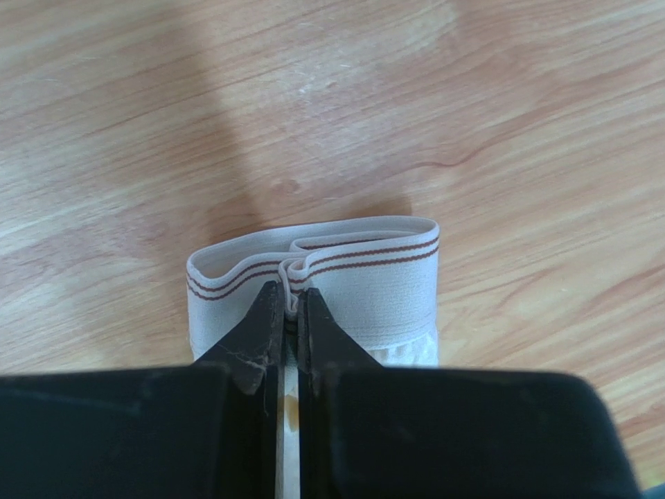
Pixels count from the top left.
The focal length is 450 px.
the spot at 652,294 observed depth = 21.3 centimetres
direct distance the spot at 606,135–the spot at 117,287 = 18.4 centimetres
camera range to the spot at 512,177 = 16.8 centimetres
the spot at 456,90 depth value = 14.9 centimetres
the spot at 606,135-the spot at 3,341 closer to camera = The spot at 3,341
